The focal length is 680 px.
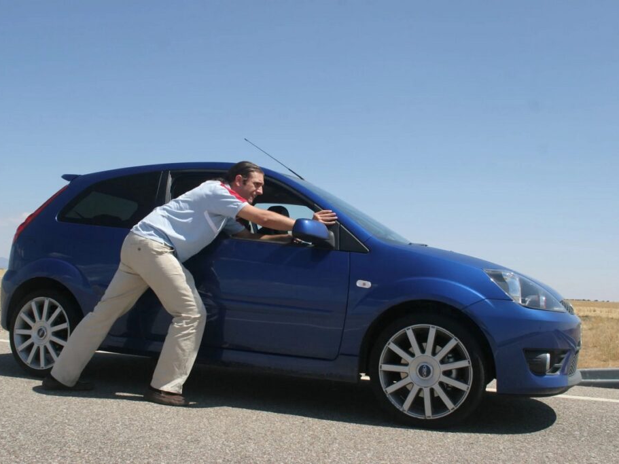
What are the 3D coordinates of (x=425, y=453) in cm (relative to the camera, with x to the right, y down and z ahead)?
(63, 121, 372)

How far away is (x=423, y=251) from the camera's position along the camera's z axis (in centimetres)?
472

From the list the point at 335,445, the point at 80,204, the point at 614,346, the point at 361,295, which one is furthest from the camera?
the point at 614,346

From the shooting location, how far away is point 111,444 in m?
3.59

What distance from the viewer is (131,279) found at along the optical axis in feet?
16.3

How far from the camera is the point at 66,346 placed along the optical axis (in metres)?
5.01

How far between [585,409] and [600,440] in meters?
1.04

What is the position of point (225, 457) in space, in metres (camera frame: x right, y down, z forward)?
(-0.43, 1.15, 3.43)

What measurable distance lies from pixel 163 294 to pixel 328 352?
1.24m

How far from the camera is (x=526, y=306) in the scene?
4356 mm

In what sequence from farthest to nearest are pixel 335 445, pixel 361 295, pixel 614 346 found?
1. pixel 614 346
2. pixel 361 295
3. pixel 335 445

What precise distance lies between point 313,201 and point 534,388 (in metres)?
1.97

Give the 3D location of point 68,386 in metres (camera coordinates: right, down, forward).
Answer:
(-1.79, 1.14, 4.99)

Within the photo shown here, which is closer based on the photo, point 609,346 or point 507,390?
point 507,390

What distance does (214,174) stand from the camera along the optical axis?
5.33m

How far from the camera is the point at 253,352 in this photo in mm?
4798

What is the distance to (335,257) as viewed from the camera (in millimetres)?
4688

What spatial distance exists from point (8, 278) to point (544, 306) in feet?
13.9

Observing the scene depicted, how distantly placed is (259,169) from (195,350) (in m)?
1.40

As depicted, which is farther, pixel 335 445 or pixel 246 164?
pixel 246 164

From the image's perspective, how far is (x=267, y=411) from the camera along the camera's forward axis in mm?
4651

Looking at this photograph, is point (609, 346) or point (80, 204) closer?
point (80, 204)

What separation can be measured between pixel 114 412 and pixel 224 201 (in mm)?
1593
